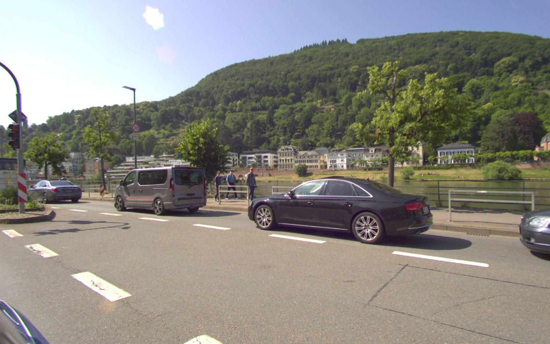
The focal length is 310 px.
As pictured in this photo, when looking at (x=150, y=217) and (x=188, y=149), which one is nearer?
(x=150, y=217)

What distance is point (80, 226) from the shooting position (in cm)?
952

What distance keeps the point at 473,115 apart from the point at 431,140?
1.60 meters

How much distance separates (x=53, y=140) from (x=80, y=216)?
27.8 m

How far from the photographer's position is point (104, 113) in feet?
86.8

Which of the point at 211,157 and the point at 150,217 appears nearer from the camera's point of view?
the point at 150,217

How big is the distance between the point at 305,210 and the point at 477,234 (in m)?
4.63

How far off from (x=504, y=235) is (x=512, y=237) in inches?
11.7

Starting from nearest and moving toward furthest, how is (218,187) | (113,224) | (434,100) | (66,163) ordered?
(113,224)
(434,100)
(218,187)
(66,163)

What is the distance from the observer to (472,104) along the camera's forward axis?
1115 centimetres

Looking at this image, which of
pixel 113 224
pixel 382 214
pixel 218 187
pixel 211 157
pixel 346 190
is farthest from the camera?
pixel 211 157

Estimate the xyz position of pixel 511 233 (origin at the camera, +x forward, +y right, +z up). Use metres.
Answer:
(8.05, 6.05, -1.54)

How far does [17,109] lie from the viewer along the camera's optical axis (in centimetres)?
1079

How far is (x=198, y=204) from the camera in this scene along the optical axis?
41.2 feet

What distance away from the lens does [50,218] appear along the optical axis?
11329 mm

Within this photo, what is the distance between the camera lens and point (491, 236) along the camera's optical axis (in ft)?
26.5

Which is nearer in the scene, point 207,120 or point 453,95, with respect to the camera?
point 453,95

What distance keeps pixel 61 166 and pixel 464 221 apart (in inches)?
1481

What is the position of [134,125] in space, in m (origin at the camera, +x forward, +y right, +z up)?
(20.38, -9.34, 3.02)

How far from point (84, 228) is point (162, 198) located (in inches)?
134

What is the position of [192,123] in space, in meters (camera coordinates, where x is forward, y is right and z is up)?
(19.11, -5.12, 2.90)

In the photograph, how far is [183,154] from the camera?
745 inches

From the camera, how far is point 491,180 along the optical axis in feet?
38.1
